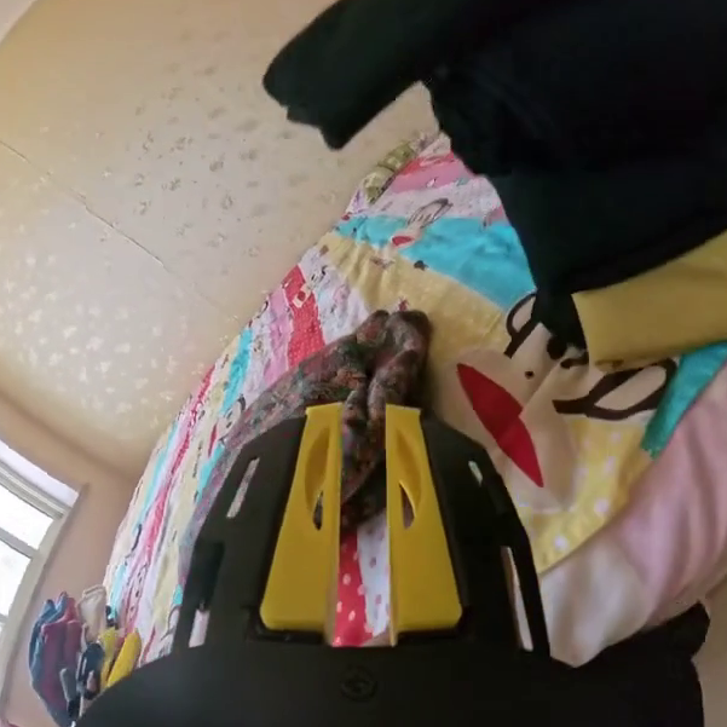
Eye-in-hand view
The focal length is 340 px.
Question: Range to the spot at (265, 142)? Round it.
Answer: The photo places the spot at (265, 142) at a depth of 147 cm.

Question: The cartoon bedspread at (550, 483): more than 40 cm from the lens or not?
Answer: Nope

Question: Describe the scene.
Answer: A black and yellow gripper is over a bed with a bright, cartoon-patterned cover, close to a dark patterned piece of fabric. Dark clothing is at the upper right. A patterned pale wall and part of a window are on the left.

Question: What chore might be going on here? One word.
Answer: Tidying

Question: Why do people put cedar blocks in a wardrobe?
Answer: Cedar's scent helps keep moths away from clothes.

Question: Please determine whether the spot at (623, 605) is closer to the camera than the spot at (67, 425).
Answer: Yep

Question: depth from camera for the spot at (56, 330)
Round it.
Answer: Judging by eye, the spot at (56, 330) is 155 cm from the camera.

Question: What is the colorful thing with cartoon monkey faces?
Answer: It is a bedspread covering a bed.

